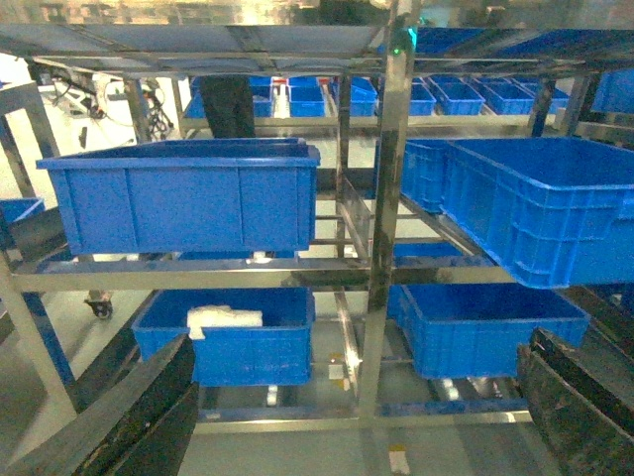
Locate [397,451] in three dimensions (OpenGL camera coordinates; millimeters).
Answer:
(201, -573, -1121)

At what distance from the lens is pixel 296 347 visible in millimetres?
954

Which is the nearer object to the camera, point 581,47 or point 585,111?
point 581,47

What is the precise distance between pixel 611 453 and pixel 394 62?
0.56 meters

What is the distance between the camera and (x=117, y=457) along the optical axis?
0.07m

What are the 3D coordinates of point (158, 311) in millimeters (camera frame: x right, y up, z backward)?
(-442, -169, -1057)

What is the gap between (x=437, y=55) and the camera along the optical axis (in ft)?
2.65

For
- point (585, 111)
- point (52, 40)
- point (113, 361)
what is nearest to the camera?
point (52, 40)

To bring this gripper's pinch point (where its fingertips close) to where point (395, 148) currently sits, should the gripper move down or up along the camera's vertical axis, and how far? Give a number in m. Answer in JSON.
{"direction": "up", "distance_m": 0.172}

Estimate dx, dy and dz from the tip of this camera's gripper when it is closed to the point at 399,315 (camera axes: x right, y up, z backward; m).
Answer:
(0.218, -0.187, -1.138)

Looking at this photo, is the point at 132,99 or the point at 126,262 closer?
the point at 126,262

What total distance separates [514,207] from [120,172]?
653mm

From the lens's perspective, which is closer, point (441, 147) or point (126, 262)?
point (126, 262)

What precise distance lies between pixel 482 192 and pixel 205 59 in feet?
2.06

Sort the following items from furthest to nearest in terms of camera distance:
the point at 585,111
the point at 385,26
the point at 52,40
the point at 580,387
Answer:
1. the point at 585,111
2. the point at 52,40
3. the point at 385,26
4. the point at 580,387

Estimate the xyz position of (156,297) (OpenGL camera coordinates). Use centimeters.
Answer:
(-45.8, -13.2, -107.7)

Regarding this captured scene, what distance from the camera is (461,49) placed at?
0.74 meters

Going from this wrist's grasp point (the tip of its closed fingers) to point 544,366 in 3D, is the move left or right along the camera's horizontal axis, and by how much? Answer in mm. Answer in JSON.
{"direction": "right", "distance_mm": 42}

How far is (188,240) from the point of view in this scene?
72.9 cm

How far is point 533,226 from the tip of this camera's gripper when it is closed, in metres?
0.58

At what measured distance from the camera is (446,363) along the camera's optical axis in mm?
1008

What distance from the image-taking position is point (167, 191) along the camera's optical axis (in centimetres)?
69.2

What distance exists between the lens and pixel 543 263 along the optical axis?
602 millimetres

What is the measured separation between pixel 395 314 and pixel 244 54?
0.88 metres

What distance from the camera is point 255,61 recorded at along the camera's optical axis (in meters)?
0.88

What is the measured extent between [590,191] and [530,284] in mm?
159

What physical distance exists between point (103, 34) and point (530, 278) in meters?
0.74
